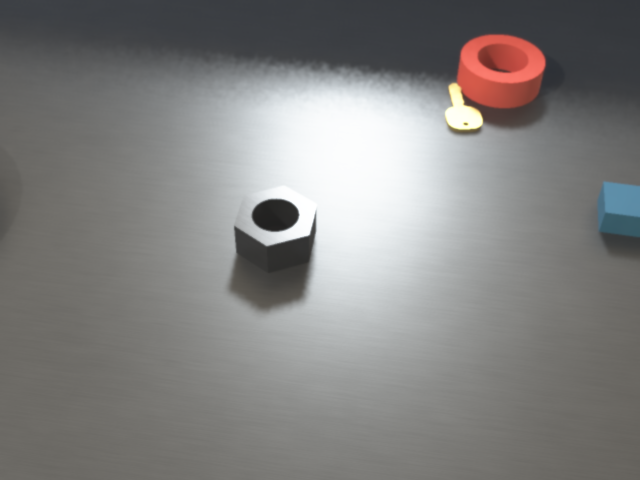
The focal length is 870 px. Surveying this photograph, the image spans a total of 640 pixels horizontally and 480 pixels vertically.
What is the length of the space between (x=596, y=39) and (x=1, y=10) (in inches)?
16.27

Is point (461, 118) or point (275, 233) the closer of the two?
point (275, 233)

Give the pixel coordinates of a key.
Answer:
(461, 113)

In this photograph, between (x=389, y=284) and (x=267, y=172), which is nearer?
(x=389, y=284)

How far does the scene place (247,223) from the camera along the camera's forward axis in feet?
1.442

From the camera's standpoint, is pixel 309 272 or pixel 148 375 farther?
pixel 309 272

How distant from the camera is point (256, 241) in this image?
0.433m

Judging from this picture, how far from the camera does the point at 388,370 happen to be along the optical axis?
40.3 centimetres

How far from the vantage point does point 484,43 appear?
55.6 cm

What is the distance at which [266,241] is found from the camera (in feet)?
1.413

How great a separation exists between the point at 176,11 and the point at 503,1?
23.4 centimetres

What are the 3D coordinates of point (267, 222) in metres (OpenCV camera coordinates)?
(-0.028, -0.009, 0.464)

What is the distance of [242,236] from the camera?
0.439 m

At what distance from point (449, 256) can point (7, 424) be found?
22.8 cm

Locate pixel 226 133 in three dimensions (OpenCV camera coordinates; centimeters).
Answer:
(-5.6, -6.4, 52.1)

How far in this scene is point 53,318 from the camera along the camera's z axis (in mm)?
422

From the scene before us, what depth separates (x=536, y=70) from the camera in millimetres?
537

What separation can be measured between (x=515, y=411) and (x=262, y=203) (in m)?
0.164
